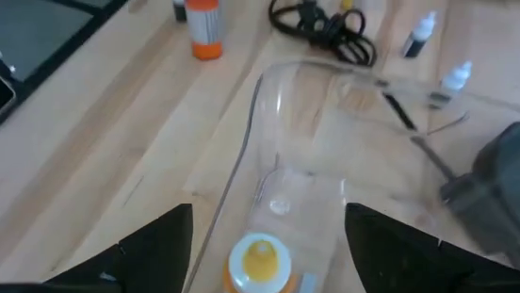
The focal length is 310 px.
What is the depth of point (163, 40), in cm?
34.7
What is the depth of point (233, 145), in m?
0.275
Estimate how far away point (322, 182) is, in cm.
25.9
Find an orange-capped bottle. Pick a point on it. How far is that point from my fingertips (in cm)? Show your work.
Where the fingertips would meet: pixel (278, 223), depth ≈ 10.9 cm
Orange-capped bottle: pixel (203, 13), depth ≈ 28.3 cm
Ahead = object depth - fingertip depth = 28.3 - 10.9 = 17.4 cm
Right of the fingertips ≈ -5.2 cm
Down from the fingertips ≈ -16.4 cm
Straight-line distance = √(ahead² + right² + down²) = √(17.4² + (-5.2)² + (-16.4)²) = 24.5 cm
